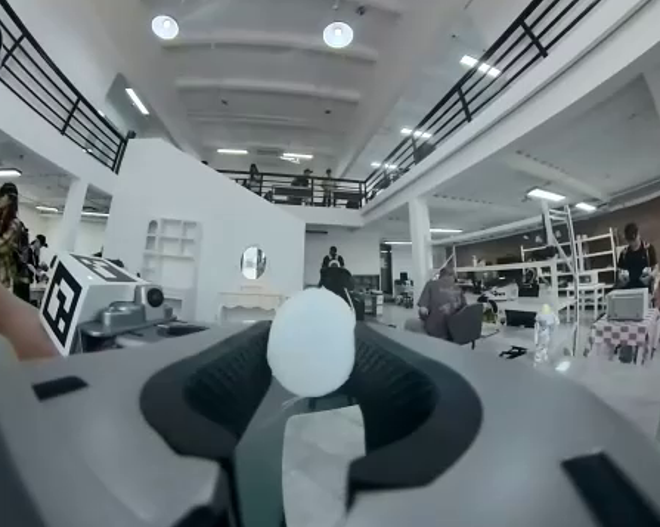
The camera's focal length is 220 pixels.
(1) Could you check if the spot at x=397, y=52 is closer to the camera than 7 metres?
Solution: Yes
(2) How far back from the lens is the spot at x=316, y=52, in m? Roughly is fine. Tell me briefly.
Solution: About 3.7 metres from the camera.
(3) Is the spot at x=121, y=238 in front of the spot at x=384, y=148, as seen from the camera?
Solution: Yes
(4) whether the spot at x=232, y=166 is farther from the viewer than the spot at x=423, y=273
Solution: Yes
